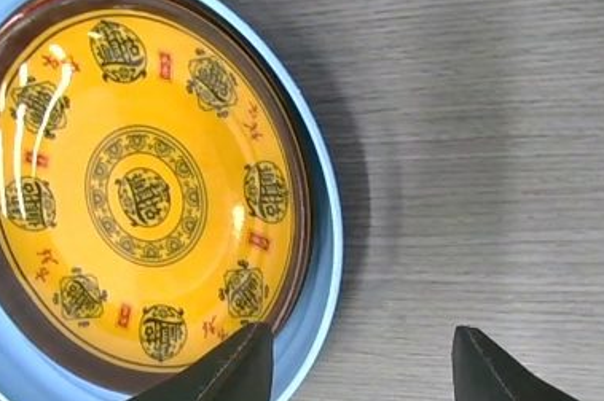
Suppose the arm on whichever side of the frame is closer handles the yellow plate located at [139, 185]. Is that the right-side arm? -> No.
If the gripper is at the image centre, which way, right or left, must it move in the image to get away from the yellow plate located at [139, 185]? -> Right.
